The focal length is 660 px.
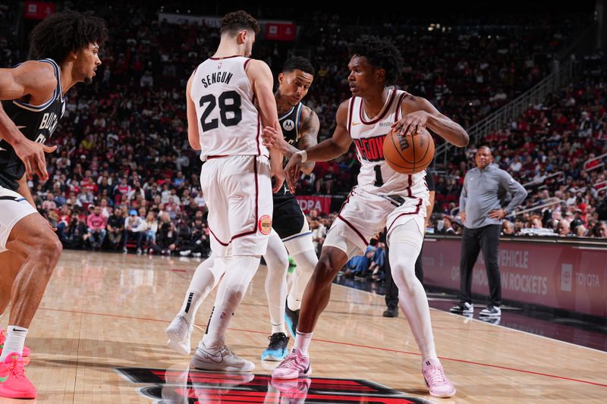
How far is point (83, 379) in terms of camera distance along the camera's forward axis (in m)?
3.39

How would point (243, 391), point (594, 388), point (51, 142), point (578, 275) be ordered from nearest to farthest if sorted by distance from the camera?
point (243, 391) → point (594, 388) → point (578, 275) → point (51, 142)

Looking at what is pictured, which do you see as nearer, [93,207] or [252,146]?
[252,146]

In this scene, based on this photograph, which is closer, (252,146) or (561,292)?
(252,146)

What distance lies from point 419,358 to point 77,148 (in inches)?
757

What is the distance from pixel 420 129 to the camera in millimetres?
3617

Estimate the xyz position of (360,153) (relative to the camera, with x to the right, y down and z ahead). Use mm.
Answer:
(357, -307, 4176)

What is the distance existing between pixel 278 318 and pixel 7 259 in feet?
5.89

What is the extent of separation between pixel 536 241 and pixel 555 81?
54.9ft

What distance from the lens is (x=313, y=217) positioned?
16438mm

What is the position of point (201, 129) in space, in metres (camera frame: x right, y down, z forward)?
(-0.62, -0.44, 4.02)

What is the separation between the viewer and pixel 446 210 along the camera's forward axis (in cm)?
1606

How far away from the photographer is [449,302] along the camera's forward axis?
9.42 metres

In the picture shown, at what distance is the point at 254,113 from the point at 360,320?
3433 mm

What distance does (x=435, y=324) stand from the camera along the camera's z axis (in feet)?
22.2

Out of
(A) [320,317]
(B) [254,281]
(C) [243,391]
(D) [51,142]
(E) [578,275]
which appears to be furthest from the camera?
(D) [51,142]

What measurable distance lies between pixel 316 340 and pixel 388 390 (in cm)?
171

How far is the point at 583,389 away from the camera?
3.86 meters

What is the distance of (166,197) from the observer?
745 inches

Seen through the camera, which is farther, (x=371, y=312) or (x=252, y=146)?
(x=371, y=312)

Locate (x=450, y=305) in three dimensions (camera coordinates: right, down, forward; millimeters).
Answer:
(1974, 1398, 8883)

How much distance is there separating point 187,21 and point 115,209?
13783mm

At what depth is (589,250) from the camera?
8039 mm
